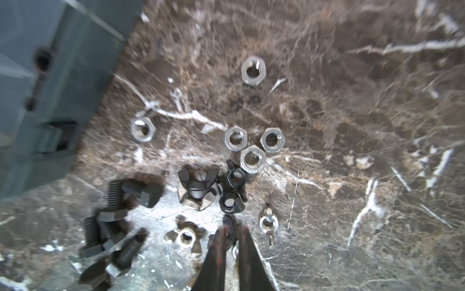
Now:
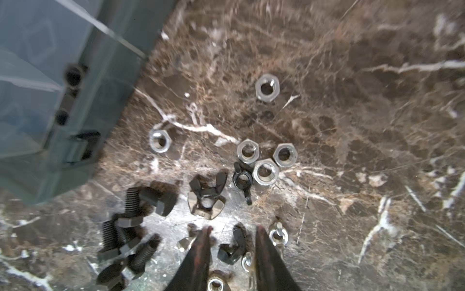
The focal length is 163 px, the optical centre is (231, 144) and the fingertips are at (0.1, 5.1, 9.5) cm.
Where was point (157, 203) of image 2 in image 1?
[141, 194]
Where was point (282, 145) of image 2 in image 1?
[269, 129]
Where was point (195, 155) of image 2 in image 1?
[181, 144]
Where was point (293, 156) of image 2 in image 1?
[281, 141]
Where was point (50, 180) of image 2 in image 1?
[19, 172]
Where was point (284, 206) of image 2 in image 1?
[274, 192]
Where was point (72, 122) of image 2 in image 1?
[42, 107]
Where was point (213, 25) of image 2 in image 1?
[195, 6]
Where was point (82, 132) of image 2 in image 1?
[55, 120]
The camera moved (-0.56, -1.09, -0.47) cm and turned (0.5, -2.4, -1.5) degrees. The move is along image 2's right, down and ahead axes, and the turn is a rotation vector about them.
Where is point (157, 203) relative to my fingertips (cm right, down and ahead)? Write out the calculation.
Match in image 1: (141, 194)
Lens distortion: small, but non-square pixels can throw off triangulation
Depth by eye ≈ 15.9 cm
Right of the camera ≈ -7.3 cm
Down from the camera ≈ 5.4 cm
From the fingertips = (right, down, depth) - fingertips = (-7.3, 5.4, 15.9) - (0.1, 5.1, 9.5) = (-7.4, 0.3, 6.4) cm
Between the fingers? no
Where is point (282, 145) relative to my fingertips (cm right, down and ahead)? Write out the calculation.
Match in image 1: (269, 129)
Lens distortion: small, but non-square pixels can throw off triangulation
Depth by eye ≈ 15.2 cm
Right of the camera = (x - centre x) * depth / focal length = (282 - 231) * 15.2 / 163 = 4.8 cm
Down from the camera = (y - centre y) * depth / focal length = (145 - 144) * 15.2 / 163 = 0.1 cm
From the fingertips = (right, down, depth) - fingertips = (4.8, 0.1, 15.2) - (0.1, 5.1, 9.5) = (4.7, -5.0, 5.7) cm
Between the fingers? no
